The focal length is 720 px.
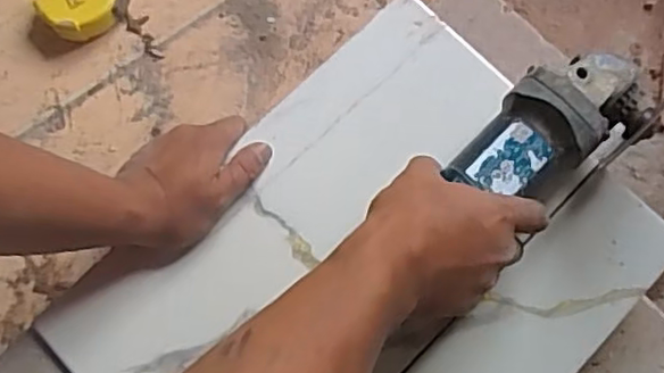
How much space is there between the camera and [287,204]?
56.7 cm

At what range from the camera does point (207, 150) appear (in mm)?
545

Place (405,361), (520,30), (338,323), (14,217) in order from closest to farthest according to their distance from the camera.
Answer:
(338,323) < (14,217) < (405,361) < (520,30)

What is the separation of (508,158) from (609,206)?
116 mm

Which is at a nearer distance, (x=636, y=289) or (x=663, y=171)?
(x=636, y=289)

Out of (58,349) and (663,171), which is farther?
(663,171)

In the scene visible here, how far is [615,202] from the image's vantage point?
55.9cm

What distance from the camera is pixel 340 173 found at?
0.573 meters

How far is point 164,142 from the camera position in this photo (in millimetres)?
558

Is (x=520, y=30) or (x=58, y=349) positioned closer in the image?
(x=58, y=349)

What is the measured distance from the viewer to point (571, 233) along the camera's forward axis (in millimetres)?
555

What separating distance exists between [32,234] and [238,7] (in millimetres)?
324

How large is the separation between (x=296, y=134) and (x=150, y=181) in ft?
0.392

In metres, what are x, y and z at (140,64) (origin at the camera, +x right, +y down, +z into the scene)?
(-0.180, -0.117, 0.687)

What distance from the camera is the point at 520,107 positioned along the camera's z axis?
504 mm

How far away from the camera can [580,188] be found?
55.9 cm

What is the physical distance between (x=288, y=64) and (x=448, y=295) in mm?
318

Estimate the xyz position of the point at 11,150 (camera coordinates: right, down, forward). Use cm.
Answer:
(-18.7, -2.2, 43.5)

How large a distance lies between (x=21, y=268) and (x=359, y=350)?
38.7cm

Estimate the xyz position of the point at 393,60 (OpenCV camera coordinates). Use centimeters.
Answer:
(5.2, -10.6, 59.6)

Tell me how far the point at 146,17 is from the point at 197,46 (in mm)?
58

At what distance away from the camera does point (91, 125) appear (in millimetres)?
677

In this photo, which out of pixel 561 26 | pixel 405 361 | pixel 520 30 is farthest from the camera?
pixel 561 26
